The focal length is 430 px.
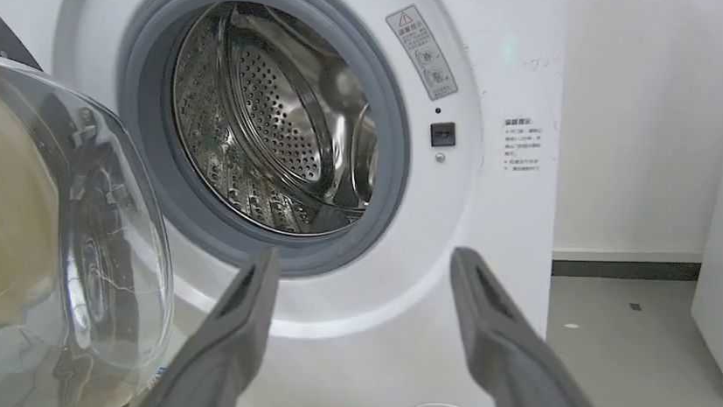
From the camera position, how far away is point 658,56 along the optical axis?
753mm

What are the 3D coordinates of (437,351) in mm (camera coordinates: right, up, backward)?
(88, -172, -491)

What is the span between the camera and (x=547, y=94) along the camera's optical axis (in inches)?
13.80

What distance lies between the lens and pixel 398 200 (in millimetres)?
447

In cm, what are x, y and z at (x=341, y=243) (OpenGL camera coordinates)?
(-2.3, -4.5, -48.4)

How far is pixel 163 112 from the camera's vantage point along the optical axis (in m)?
0.53

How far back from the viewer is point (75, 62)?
0.48 m

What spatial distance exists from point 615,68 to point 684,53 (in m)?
0.11

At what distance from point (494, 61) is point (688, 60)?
0.61 m

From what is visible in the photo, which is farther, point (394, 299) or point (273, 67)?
point (273, 67)

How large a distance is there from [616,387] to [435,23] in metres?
0.65

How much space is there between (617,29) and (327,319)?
0.69 m

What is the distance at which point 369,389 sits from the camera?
21.57 inches

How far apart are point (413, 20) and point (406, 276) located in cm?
25.7

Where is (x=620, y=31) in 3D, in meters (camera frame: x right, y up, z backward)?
(0.444, 0.295, -0.757)

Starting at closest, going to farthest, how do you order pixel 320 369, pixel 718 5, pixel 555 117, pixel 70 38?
pixel 555 117 → pixel 70 38 → pixel 320 369 → pixel 718 5

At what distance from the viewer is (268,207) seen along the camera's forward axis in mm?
847

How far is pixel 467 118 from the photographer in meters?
0.39

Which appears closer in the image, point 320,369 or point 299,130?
point 320,369

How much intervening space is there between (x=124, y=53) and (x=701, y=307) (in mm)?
954

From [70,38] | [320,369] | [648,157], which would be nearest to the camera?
[70,38]

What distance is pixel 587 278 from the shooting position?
95.4 centimetres

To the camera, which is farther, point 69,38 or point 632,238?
point 632,238
